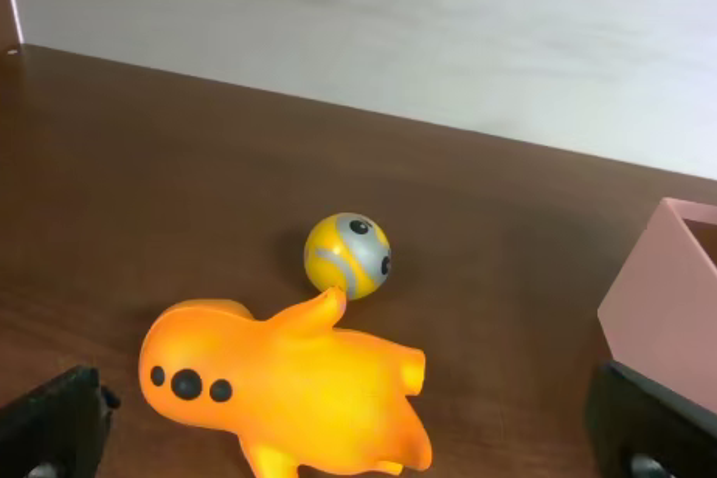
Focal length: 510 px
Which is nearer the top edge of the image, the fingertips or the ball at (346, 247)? the ball at (346, 247)
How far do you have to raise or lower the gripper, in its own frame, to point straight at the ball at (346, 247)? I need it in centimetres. 8.2 centimetres down
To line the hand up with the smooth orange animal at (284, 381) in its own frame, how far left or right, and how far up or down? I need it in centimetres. 2.8 centimetres to the left, 8.7 centimetres down
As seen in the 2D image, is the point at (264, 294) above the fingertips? yes
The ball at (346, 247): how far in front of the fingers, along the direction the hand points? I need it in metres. approx. 0.195 metres
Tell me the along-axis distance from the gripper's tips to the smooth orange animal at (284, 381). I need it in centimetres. approx. 9.0 centimetres
